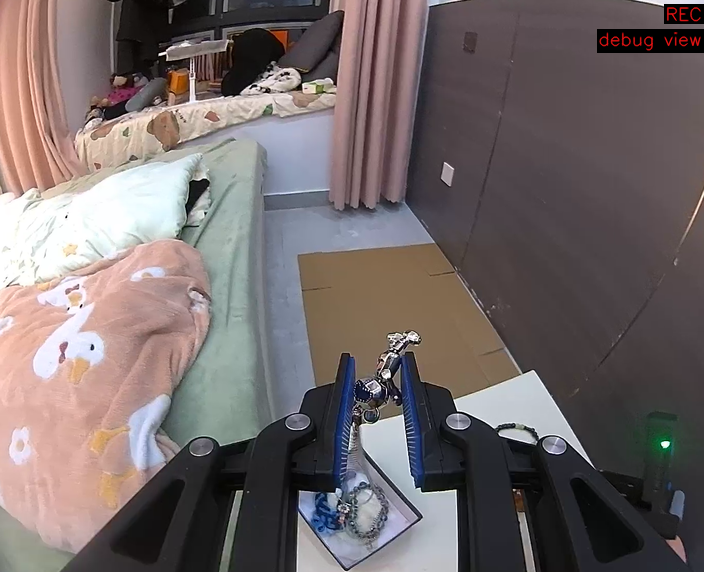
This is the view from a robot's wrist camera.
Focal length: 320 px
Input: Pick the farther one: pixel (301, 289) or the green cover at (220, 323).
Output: pixel (301, 289)
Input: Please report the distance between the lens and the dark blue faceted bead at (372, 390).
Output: 11.7cm
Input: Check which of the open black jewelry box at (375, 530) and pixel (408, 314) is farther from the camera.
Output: pixel (408, 314)
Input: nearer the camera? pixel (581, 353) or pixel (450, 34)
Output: pixel (581, 353)
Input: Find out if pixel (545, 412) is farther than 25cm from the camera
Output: yes
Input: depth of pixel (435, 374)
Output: 99.1cm
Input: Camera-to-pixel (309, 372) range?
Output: 98.9cm
